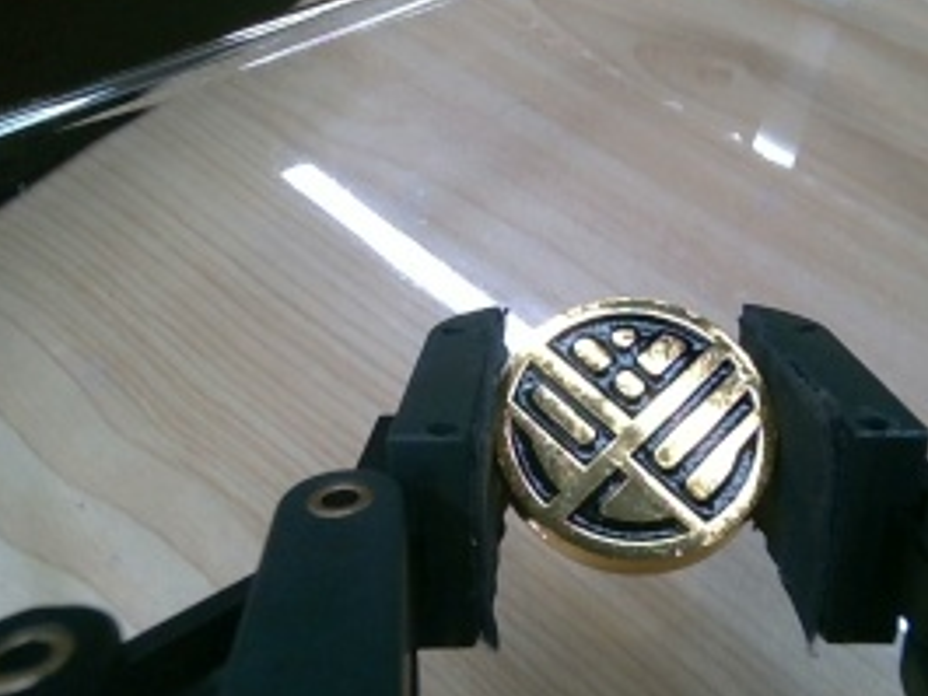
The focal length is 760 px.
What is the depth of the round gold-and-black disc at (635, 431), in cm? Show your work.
Physical size ≈ 3.2 cm
Edge pixels: (635, 302), (635, 568)
Size in pixels = 568 - 302 = 266 px
Distance from the camera = focal length · physical size / size in pixels = 760 · 3.2 / 266 = 9.1 cm
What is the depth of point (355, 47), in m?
0.220
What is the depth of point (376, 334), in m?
0.169
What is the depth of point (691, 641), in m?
0.132
